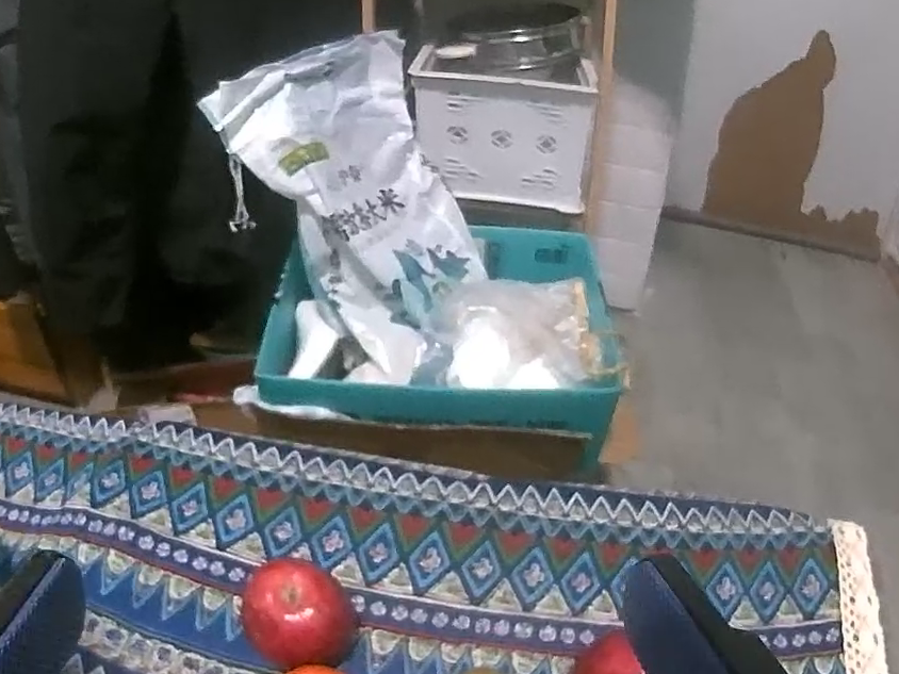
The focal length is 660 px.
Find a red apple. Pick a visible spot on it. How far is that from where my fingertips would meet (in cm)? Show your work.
Where the fingertips would meet: at (362, 558), depth ≈ 12.9 cm
Red apple: at (298, 618), depth ≈ 36.8 cm
Forward = object depth - fingertip depth = 36.8 - 12.9 = 23.9 cm
Right of the fingertips ≈ -3.5 cm
Down from the fingertips ≈ 10.5 cm
Straight-line distance = sqrt(forward^2 + right^2 + down^2) = sqrt(23.9^2 + (-3.5)^2 + 10.5^2) = 26.3 cm
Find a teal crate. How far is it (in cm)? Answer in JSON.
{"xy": [518, 252], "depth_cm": 77.3}
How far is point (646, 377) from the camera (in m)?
1.12
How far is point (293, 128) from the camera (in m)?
0.59
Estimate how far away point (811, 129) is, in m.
1.26
